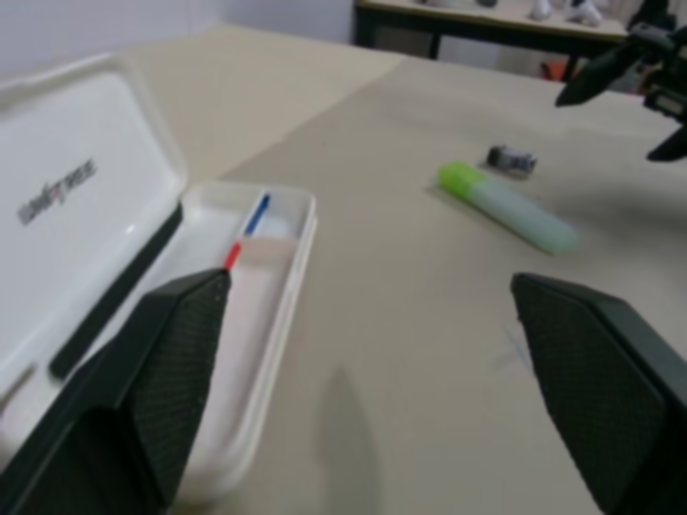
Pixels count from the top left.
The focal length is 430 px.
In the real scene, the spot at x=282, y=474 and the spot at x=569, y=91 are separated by 31.2 cm, point to point.
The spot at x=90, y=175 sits 19.2 cm from the camera.
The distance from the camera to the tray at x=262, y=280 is 21.5 cm.
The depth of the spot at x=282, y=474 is 13.9 cm.
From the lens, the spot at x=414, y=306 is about 20.9 cm away.
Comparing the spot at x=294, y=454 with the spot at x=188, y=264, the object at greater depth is the spot at x=188, y=264.
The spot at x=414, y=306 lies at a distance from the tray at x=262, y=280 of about 7.7 cm.
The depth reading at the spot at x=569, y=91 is 30.1 cm.
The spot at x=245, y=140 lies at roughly 36.8 cm from the camera.
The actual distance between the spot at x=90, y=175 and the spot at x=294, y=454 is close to 15.2 cm.
